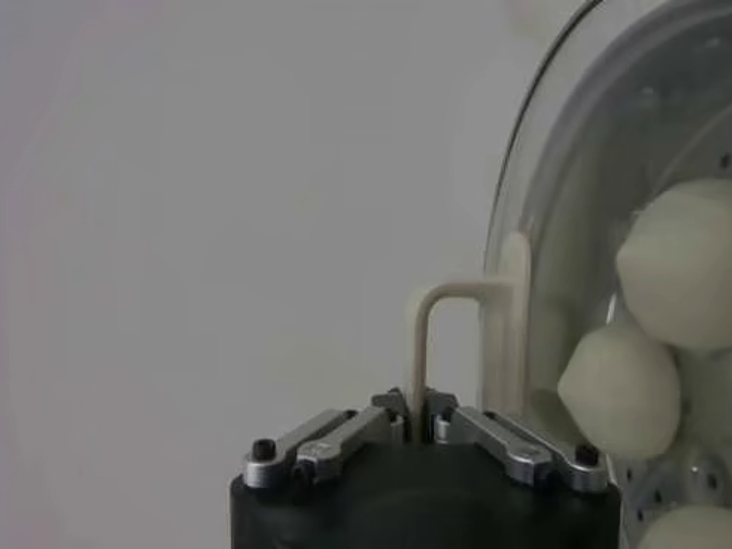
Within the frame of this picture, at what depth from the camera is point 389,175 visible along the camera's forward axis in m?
0.53

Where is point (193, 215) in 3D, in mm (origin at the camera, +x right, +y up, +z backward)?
(-180, 62, -522)

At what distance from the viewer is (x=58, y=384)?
0.53 meters

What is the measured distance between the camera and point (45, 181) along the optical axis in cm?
51.1

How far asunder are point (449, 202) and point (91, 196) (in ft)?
1.22

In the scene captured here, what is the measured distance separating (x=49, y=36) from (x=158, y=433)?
41.5 centimetres

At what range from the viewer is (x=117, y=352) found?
529mm

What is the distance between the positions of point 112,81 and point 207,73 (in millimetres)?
94

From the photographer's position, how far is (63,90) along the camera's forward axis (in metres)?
0.50

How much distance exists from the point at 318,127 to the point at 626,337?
14.60 inches

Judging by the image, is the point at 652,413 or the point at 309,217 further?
the point at 309,217

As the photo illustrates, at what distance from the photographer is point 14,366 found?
1.722 ft

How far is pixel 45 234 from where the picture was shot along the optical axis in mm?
516

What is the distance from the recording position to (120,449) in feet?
1.75

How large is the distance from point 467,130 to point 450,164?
0.134 ft

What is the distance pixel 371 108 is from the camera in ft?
1.71

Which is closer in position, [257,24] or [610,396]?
[610,396]

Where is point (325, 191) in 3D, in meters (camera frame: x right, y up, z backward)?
(-0.042, 0.088, -0.525)

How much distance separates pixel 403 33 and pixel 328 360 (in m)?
0.36

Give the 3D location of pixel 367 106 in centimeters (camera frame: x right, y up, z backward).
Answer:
(0.2, 17.7, -51.9)
